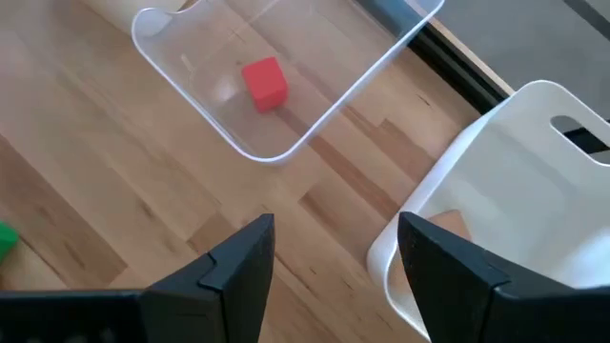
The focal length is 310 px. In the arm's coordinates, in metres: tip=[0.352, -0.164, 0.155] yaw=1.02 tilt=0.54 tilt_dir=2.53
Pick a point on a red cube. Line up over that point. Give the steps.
Red cube: at (263, 82)
Going straight down, the gripper lands at: (314, 228)
Offset right in the picture ≈ -0.044 m
Offset up in the picture ≈ 0.117 m
Picture right, in the arm's axes = (cos(yaw), sin(yaw)) = (cos(1.02), sin(1.02)) = (0.523, 0.852)
Picture up, in the arm's axes = (-sin(yaw), cos(yaw)) = (-0.852, 0.523)
Move = offset right × picture right + offset up × picture up = -0.044 × (0.523, 0.852) + 0.117 × (-0.852, 0.523) = (-0.123, 0.024) m
Goal = tip + move = (0.352, -0.164) + (-0.123, 0.024) = (0.229, -0.140) m
Distance to move = √((-0.123)² + 0.024²) = 0.125 m
Already lined up (within 0.02 m)? 0.125 ≥ 0.02, so no
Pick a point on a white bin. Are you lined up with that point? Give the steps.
White bin: at (515, 191)
Going straight down, the gripper lands at: (314, 228)
Offset right in the picture ≈ 0.188 m
Offset up in the picture ≈ 0.034 m
Picture right, in the arm's axes = (cos(yaw), sin(yaw)) = (cos(1.02), sin(1.02)) = (0.523, 0.852)
Picture up, in the arm's axes = (-sin(yaw), cos(yaw)) = (-0.852, 0.523)
Move = offset right × picture right + offset up × picture up = 0.188 × (0.523, 0.852) + 0.034 × (-0.852, 0.523) = (0.069, 0.178) m
Goal = tip + move = (0.352, -0.164) + (0.069, 0.178) = (0.421, 0.014) m
Distance to move = √(0.069² + 0.178²) = 0.191 m
Lined up (within 0.02 m)? 0.191 ≥ 0.02, so no
